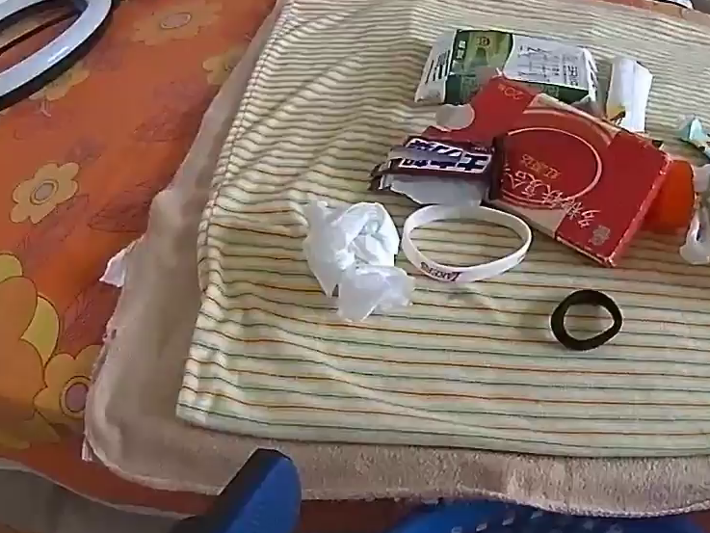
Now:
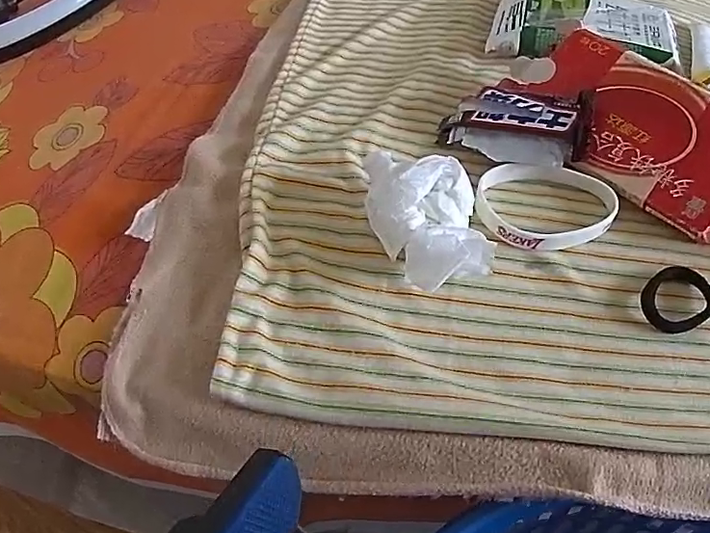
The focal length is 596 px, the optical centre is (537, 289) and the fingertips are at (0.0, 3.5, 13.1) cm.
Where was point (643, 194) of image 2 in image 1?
[553, 225]
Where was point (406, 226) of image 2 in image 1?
[337, 267]
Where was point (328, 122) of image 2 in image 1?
[273, 174]
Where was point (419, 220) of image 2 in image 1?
[349, 261]
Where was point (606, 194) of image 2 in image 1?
[520, 227]
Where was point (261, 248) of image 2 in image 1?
[217, 290]
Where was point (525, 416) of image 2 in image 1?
[446, 428]
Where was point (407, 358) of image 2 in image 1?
[342, 381]
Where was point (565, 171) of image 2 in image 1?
[482, 208]
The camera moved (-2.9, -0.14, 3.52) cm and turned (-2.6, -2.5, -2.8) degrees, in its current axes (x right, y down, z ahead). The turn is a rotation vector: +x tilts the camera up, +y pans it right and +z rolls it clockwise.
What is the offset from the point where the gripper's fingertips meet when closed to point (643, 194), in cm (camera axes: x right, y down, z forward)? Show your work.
Match in image 1: (553, 225)
Lens distortion: small
Without the rotation = (553, 225) rotated by (2.6, 2.5, 2.8) degrees = (583, 199)
Shift in x = 583 - 643 = -60 px
Pixels from centre = 583 - 537 = 46 px
Depth = (focal length · move right - pixels from centre · move ahead) / shift = (596 · (-2.9) - 46 · 3.52) / (-60) = (-1728.4 - 161.92) / (-60) = -1890.32 / (-60) = 31.5 cm
Right of the camera = (x - centre x) · depth / focal length = (643 - 537) · 31.5 / 596 = 5.6 cm
Down from the camera = (y - centre y) · depth / focal length = (194 - 289) · 31.5 / 596 = -5.0 cm
From the fingertips = (right, down, depth) - fingertips = (5.6, -5.0, 31.5) - (0.0, 3.5, 13.1) = (5.6, -8.5, 18.4) cm
Is that point where the fingertips would close? no
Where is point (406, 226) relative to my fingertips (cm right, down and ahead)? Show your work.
Match in image 1: (337, 267)
Lens distortion: too large to triangulate
Depth ≈ 25.2 cm
Right of the camera ≈ -5.7 cm
Down from the camera ≈ -2.7 cm
From the fingertips = (right, down, depth) - fingertips = (-5.7, -2.7, 25.2) - (0.0, 3.5, 13.1) = (-5.7, -6.2, 12.1) cm
Is that point where the fingertips would close? no
